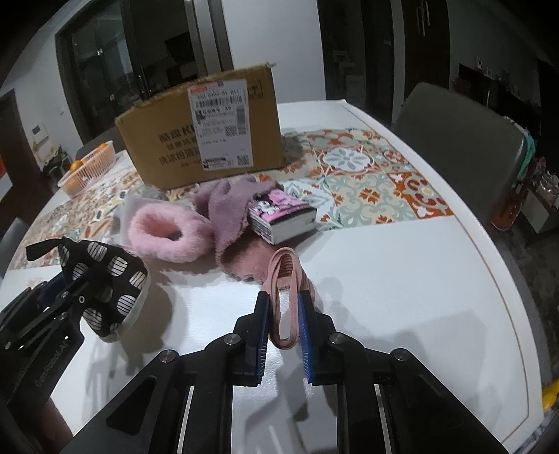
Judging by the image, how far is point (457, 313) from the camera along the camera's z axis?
0.13 m

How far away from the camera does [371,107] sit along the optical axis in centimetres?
266.0

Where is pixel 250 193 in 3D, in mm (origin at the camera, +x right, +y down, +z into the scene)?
(-29, -43, 190)

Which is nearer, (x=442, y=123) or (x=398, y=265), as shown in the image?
(x=398, y=265)

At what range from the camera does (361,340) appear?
0.14 metres

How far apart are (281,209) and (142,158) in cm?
24.1

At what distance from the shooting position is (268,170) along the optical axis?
299 mm

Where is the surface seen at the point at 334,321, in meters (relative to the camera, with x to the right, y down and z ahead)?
(0.039, 0.060, 0.150)

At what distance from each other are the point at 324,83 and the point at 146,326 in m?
1.55

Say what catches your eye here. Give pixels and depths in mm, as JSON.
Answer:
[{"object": "small tissue pack", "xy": [283, 217], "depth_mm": 172}, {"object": "white table", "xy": [402, 297], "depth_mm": 153}, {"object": "pink elastic headband", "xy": [285, 276], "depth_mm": 138}]

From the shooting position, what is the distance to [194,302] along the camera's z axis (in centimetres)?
17.2

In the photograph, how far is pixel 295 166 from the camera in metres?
0.30

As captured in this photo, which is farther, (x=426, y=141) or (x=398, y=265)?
(x=426, y=141)

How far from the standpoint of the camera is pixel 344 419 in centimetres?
3.9

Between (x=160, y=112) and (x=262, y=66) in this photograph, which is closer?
(x=262, y=66)

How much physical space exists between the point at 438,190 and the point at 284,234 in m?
0.23

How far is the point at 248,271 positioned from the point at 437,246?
7.39 inches

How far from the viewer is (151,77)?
7.787 feet
